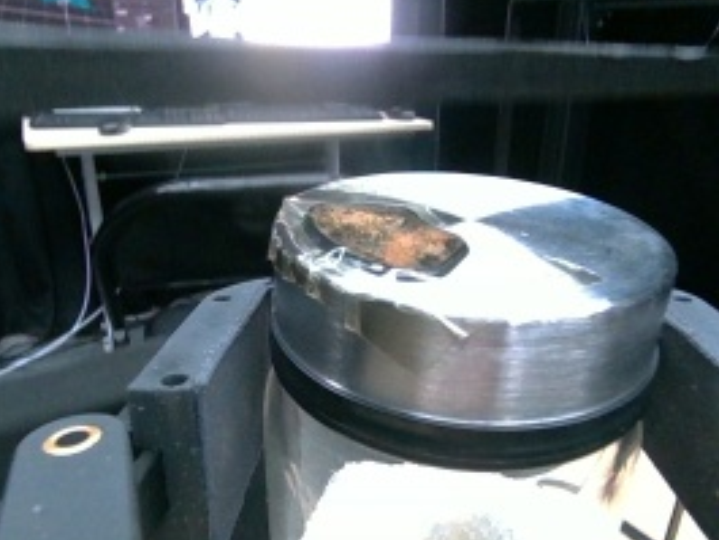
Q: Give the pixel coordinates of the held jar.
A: (462,370)
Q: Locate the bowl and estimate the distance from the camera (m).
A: bowl not found
